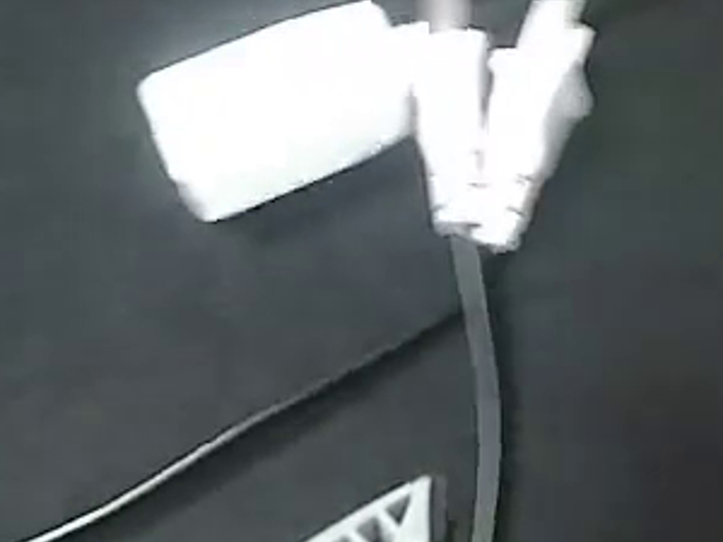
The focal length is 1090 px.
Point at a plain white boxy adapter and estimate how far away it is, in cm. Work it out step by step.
Location: (261, 116)
Edge pixels: (163, 156), (408, 56)
Apparent size = √((408 - 163)² + (156 - 56)²) = 265 px
Actual size ≈ 5.3 cm
Distance from the camera = focal length · actual size / apparent size = 1090 · 5.3 / 265 = 21.8 cm
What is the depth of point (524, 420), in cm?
20.6
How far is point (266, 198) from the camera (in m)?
0.226
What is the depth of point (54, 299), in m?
0.225
